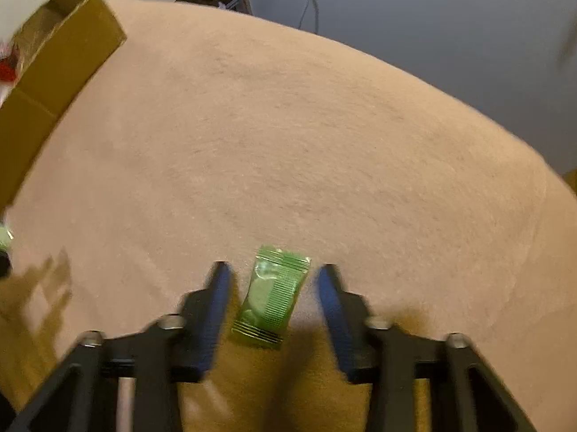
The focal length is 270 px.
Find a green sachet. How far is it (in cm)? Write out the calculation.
Position in the image: (272, 296)
Endpoints: (247, 290), (294, 307)
Apparent size = √((294 - 247)² + (307 - 290)²) = 50 px
Actual size ≈ 2.1 cm
Distance = focal length · actual size / apparent size = 270 · 2.1 / 50 = 11.3 cm
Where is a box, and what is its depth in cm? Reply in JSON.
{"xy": [48, 99], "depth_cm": 16.7}
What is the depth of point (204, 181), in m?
0.133
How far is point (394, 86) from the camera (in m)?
0.131
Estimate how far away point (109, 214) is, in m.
0.137
